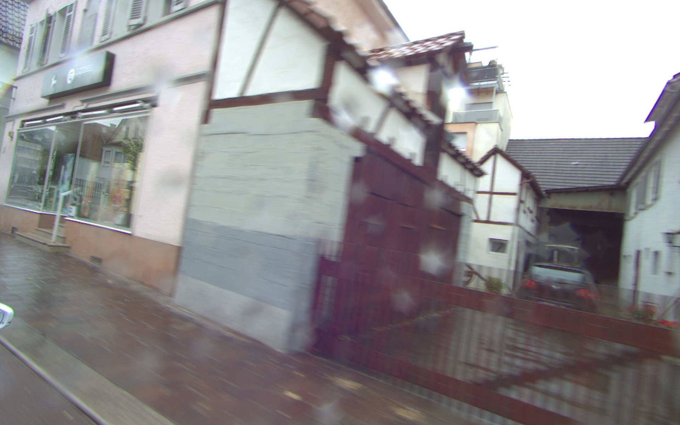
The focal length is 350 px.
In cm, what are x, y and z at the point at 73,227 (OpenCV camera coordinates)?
(-587, 12, 764)

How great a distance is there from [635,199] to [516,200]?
5.38m

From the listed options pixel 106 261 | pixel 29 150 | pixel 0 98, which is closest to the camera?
pixel 106 261

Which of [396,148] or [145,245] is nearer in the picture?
[396,148]

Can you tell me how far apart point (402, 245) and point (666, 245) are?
26.3ft

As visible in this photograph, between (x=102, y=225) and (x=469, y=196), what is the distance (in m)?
8.31

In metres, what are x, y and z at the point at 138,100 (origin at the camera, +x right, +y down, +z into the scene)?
(-3.91, -2.26, 6.73)

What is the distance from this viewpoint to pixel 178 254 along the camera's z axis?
18.1 ft

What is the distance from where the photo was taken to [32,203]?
10.4 metres

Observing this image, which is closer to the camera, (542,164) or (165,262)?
(165,262)

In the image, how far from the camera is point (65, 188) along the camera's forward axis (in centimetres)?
962

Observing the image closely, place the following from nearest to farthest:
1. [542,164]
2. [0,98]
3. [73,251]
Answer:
[73,251]
[0,98]
[542,164]

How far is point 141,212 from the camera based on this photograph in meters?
6.24

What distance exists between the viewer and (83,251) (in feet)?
23.8

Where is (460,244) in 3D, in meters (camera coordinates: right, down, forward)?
(3.02, 0.55, 8.85)

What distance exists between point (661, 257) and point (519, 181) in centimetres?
548

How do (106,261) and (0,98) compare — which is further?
(0,98)

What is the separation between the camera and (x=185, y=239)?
16.9 ft

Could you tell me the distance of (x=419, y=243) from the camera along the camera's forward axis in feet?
22.2

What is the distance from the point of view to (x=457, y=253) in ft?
28.9

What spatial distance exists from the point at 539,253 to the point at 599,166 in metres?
6.98

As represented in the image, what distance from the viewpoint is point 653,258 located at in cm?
1038

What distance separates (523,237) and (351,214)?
12999mm
